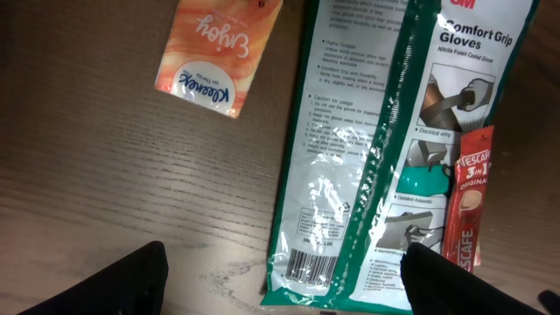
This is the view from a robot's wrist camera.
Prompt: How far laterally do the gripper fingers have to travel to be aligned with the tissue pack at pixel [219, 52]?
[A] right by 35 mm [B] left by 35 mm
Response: B

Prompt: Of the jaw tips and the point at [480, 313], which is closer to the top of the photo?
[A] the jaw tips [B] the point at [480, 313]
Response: A

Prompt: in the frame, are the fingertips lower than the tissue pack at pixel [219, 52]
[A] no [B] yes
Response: B

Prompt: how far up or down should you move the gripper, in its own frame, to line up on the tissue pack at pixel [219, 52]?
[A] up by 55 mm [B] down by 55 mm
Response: A

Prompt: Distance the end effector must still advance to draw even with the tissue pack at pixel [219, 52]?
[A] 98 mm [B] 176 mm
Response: A

